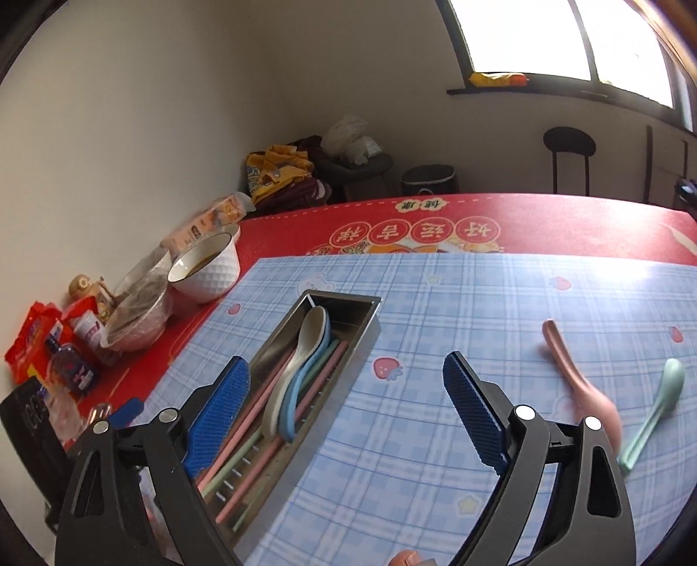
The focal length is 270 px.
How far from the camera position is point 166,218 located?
0.68 meters

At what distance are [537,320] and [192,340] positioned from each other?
46.0 centimetres

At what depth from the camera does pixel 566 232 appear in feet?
0.95

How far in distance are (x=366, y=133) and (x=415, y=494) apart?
1.13 metres

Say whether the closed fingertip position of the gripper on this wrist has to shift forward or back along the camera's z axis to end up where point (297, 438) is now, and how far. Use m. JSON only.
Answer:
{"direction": "forward", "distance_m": 0.040}

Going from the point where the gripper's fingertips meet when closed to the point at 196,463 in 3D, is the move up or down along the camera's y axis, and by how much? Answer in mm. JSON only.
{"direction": "down", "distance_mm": 18}

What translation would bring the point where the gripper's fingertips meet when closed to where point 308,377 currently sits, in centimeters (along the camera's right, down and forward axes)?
(-3.4, 4.7, 11.6)

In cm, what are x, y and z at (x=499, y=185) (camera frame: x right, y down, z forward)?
(68.6, -46.1, 98.4)

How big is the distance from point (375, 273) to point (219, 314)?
0.835 feet

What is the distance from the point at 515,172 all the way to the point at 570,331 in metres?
1.05

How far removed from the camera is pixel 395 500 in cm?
14.6

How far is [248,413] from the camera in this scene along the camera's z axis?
0.760 ft

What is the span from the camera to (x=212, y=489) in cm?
17.8

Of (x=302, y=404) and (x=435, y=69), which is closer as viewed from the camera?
(x=302, y=404)

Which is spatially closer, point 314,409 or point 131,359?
point 314,409

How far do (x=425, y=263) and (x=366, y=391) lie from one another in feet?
0.62

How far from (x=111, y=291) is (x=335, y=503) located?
2.439 feet

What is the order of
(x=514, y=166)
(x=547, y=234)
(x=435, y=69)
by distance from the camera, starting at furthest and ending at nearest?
(x=514, y=166) → (x=435, y=69) → (x=547, y=234)

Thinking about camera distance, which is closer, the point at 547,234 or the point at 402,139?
the point at 547,234

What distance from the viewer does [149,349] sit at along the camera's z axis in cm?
39.3

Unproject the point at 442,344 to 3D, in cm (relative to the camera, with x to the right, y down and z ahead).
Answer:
(9.3, 5.2, 23.9)

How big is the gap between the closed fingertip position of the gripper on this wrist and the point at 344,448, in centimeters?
11.1

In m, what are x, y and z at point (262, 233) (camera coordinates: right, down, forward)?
(-0.192, -0.132, 0.610)

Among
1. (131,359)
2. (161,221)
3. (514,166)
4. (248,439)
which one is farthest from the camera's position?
(514,166)

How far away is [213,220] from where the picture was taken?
0.69m

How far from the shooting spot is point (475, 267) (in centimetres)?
30.2

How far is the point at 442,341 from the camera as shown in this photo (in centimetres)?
24.2
